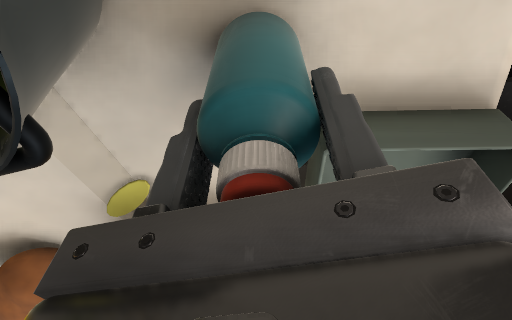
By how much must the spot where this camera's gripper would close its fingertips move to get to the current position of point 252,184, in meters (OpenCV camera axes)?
(-0.004, 0.040, -0.067)

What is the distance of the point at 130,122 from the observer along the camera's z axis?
0.223 meters

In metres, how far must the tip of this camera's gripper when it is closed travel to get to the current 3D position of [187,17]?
0.072

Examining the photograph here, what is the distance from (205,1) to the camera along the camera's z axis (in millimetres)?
162

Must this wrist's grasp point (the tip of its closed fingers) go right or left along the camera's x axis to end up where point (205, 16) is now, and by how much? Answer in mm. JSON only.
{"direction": "left", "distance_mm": 34}

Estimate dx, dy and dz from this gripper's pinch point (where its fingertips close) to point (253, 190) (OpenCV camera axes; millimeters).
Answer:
(-4, 42, -67)

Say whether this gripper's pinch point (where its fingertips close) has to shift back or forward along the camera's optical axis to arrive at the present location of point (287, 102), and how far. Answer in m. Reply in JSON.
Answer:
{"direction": "back", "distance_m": 0.048}

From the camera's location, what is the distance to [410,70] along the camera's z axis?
0.189 m

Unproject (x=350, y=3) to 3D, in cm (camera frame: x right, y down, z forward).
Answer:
(5.5, -9.1, 16.2)

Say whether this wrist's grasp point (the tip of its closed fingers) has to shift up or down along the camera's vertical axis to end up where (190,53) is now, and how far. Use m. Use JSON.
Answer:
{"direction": "up", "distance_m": 0.038}

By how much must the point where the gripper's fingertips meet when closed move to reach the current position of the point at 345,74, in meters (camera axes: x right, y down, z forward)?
(0.059, -0.027, 0.041)

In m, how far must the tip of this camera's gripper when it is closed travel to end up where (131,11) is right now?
0.097

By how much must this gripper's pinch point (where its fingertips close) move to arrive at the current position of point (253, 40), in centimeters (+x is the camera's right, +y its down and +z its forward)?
(-0.4, -2.3, -2.1)

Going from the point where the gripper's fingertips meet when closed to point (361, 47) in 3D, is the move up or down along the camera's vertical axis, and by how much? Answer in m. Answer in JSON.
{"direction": "up", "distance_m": 0.040}

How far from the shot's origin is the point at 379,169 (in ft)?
0.266

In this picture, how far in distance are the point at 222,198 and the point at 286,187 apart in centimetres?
2.1

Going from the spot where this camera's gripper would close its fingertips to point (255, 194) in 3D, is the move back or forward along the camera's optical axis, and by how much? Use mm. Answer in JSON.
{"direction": "back", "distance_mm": 67}

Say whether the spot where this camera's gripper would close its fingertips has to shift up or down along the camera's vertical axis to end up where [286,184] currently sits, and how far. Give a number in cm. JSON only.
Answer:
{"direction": "down", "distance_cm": 4.1}
